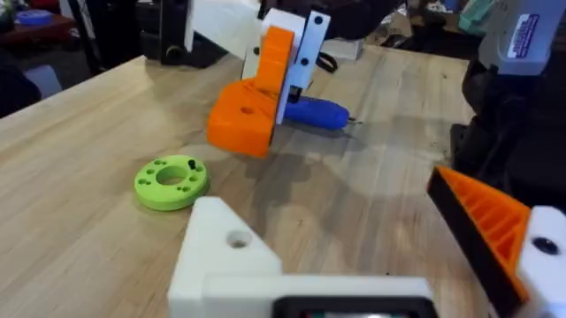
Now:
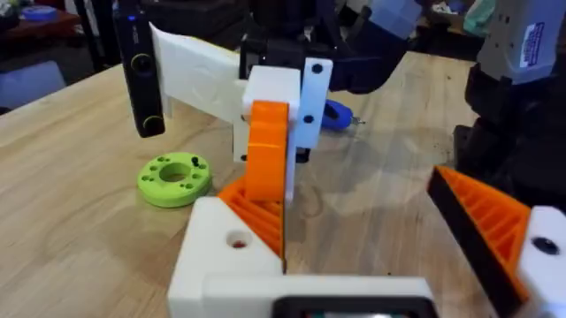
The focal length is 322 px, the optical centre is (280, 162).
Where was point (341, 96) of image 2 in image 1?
[339, 94]
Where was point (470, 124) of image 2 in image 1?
[467, 122]
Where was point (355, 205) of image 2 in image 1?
[352, 205]
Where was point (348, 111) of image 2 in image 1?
[345, 112]
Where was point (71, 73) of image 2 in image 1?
[67, 78]
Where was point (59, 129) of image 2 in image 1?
[55, 133]
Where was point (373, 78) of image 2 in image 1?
moved
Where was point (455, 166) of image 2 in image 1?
[453, 166]
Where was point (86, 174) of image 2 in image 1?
[82, 178]
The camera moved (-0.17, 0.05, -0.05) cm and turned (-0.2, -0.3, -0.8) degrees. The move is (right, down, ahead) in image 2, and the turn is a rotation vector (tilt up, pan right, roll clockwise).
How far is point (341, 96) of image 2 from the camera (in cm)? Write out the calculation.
Match in image 1: (339, 94)
Lens distortion: small
With the camera's turn undone = (339, 94) rotated by (0.2, 0.3, 0.8) degrees = (342, 94)
Parallax in y = 94 − 96 = -2 px, too small to triangulate
Estimated depth ≈ 64.5 cm
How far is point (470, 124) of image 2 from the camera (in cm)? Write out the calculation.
Match in image 1: (467, 122)
Lens distortion: small
With the camera's turn undone = (467, 122) rotated by (0.2, 0.3, 0.8) degrees = (470, 123)
Parallax in y = 123 − 124 = -1 px, too small to triangulate
Estimated depth ≈ 58.0 cm
